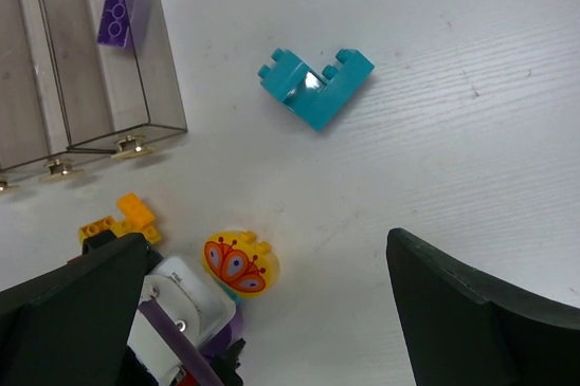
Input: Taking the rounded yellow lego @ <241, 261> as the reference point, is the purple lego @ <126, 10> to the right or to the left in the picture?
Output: left
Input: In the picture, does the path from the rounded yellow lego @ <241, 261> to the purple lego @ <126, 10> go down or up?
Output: up
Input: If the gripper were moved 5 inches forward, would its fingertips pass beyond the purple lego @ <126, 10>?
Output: nope
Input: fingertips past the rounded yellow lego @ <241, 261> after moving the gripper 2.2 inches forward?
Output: nope
